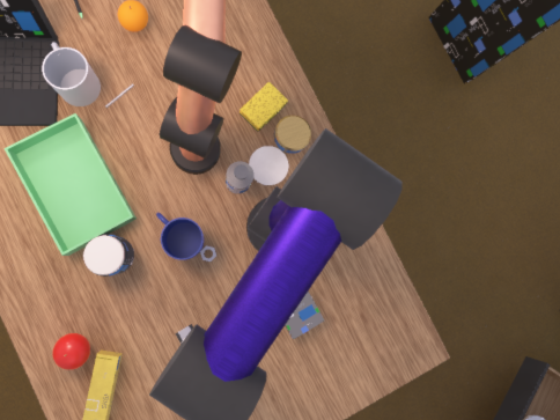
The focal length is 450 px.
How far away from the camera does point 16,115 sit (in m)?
0.970

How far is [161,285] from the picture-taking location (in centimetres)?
99.1

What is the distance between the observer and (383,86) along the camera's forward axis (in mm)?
1794

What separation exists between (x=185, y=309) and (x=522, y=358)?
1409 millimetres

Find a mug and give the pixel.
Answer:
(68, 74)

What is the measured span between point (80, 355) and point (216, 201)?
42.8 centimetres

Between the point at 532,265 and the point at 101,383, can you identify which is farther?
the point at 532,265

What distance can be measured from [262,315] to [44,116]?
74.4cm

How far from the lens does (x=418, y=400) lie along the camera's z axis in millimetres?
1684

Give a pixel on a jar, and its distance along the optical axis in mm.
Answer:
(108, 255), 879 mm

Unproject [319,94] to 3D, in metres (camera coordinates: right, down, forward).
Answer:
(0.154, -0.451, 1.752)

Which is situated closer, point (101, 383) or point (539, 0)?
point (101, 383)

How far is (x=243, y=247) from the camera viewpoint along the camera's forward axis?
102.7 cm

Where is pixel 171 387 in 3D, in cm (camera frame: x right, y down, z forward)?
(-13.2, 21.5, 54.5)

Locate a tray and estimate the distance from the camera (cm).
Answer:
[70,184], 98.1 cm

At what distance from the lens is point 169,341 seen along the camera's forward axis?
98.1 cm

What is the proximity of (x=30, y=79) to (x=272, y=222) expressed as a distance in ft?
2.138

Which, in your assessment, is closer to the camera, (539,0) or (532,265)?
(539,0)

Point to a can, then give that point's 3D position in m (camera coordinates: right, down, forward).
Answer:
(292,134), at (0.027, -0.173, 1.035)

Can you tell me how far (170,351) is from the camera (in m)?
0.980

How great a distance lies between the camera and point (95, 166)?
39.09 inches
